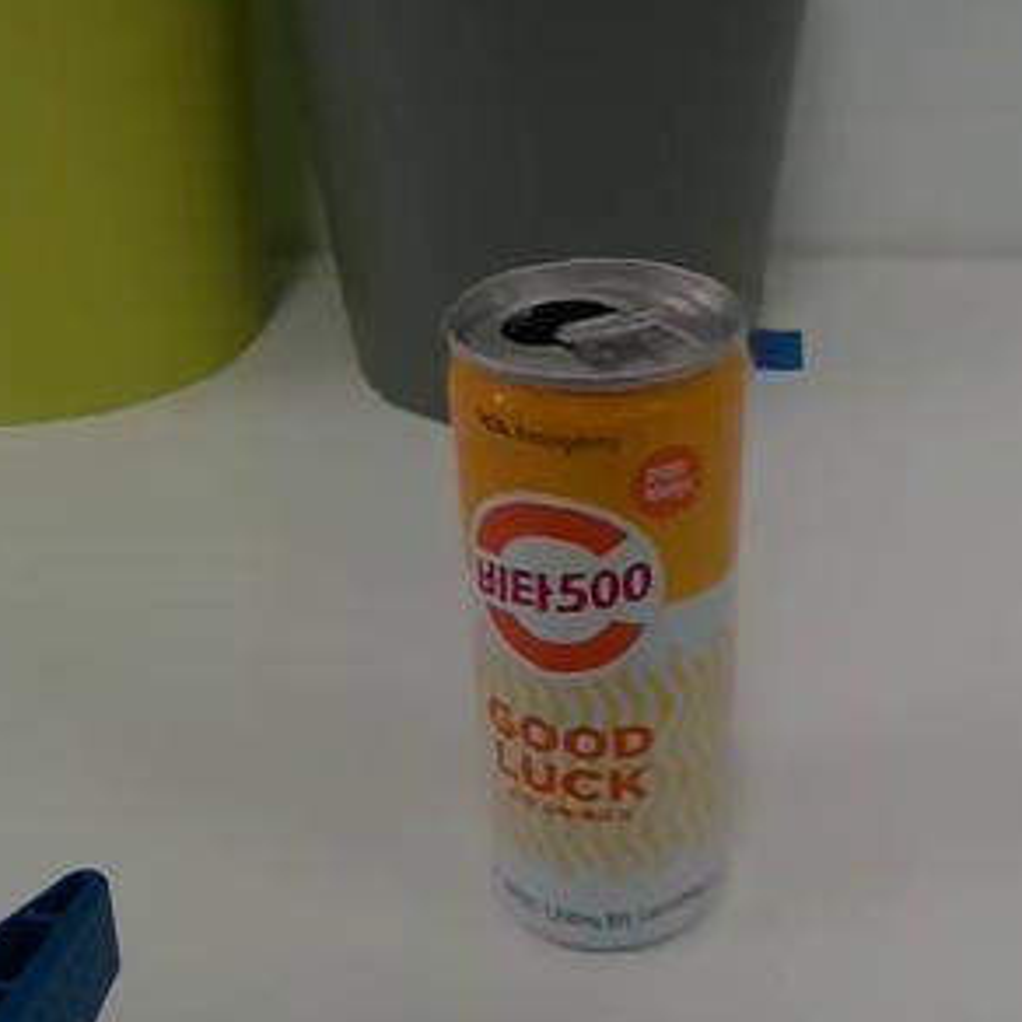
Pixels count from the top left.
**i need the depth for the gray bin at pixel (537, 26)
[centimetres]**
about 40.4 cm

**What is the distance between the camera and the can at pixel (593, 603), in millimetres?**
about 237 mm

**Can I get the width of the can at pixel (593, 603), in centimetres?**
about 4.6 cm

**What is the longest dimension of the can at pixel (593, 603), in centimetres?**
about 13.8 cm

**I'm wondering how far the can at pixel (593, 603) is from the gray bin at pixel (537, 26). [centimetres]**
about 23.1 cm

